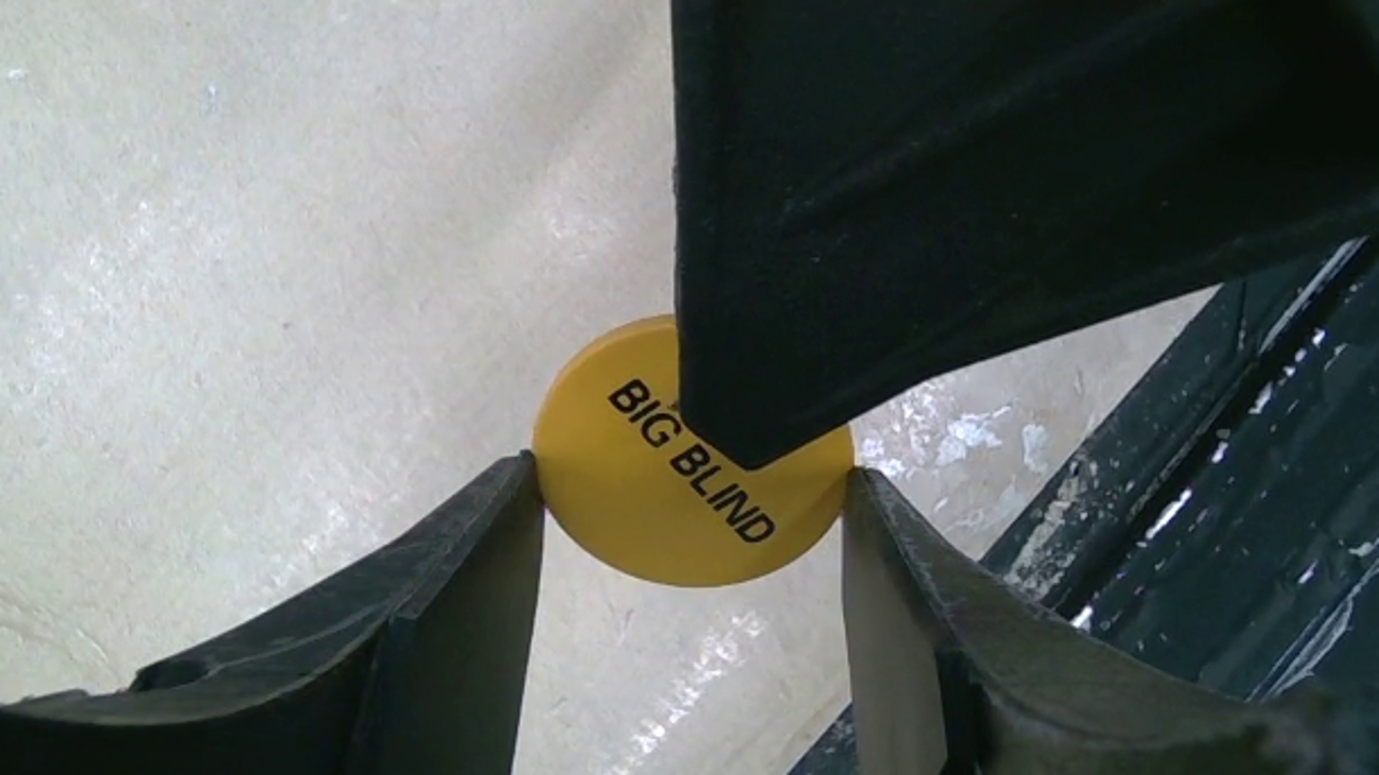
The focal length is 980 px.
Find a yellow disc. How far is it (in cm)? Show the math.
Location: (677, 504)
Opposite edges: (552, 385), (807, 549)
Span in the image = sqrt((807 - 552)^2 + (549 - 385)^2) = 303 px
Actual span: about 4.7 cm
Distance = focal length * actual span / span in the image = 980 * 4.7 / 303 = 15.2 cm
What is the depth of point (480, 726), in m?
0.104
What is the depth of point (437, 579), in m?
0.095
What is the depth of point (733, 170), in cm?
9.7
